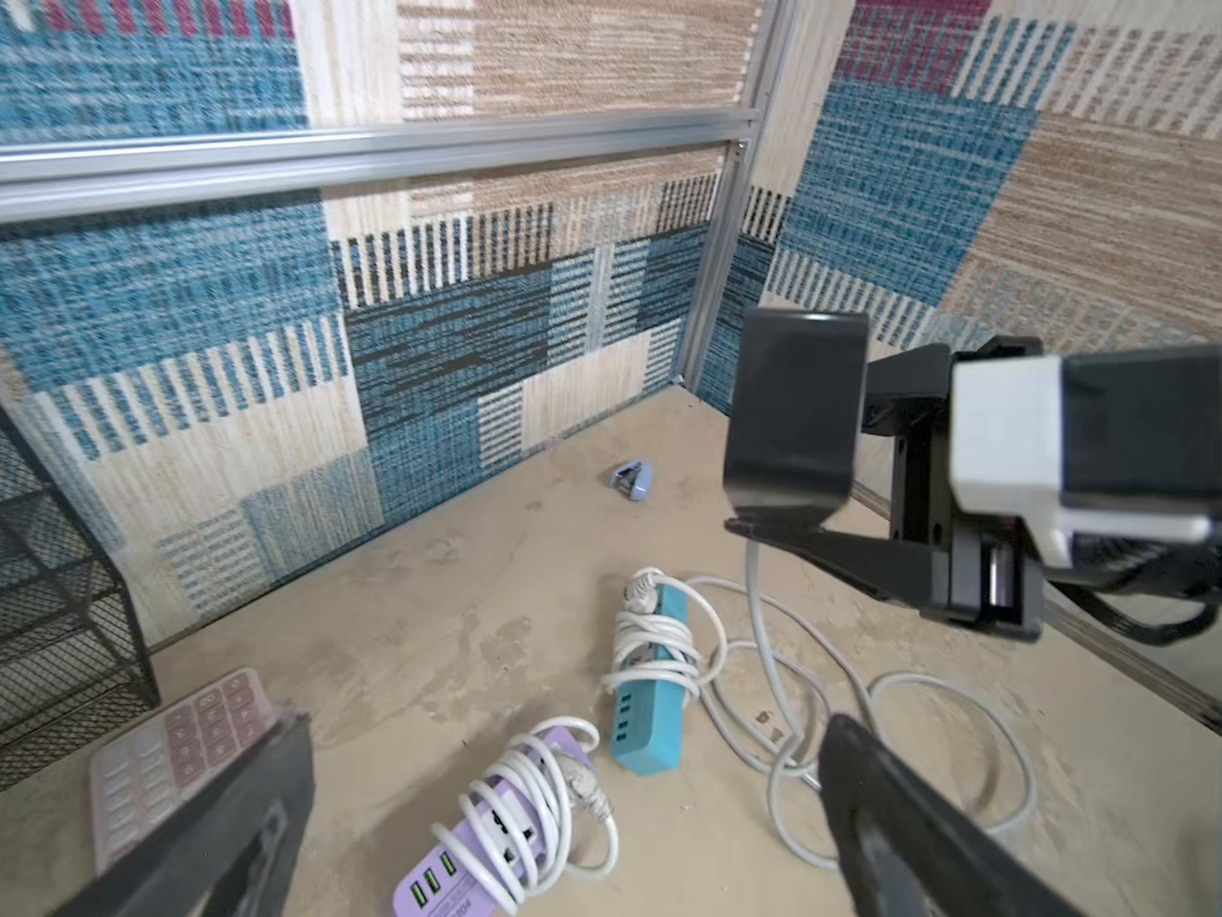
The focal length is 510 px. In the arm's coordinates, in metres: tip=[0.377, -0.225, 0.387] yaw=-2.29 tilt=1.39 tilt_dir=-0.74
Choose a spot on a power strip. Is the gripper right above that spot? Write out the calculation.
Power strip: pixel (437, 889)
Going straight down, the gripper lands: below the image
Error right in the image ≈ -0.061 m
Error up in the image ≈ 0.048 m
Image right, in the arm's axes = (cos(yaw), sin(yaw)) = (cos(-2.29), sin(-2.29)) = (-0.659, -0.752)
Image up, in the arm's axes = (-sin(yaw), cos(yaw)) = (0.752, -0.659)
Move = error right × image right + error up × image up = -0.061 × (-0.659, -0.752) + 0.048 × (0.752, -0.659) = (0.076, 0.014) m
Goal = tip + move = (0.377, -0.225) + (0.076, 0.014) = (0.453, -0.211) m
Distance to move = √(0.076² + 0.014²) = 0.077 m
Lined up (within 0.02 m)? 0.077 ≥ 0.02, so no
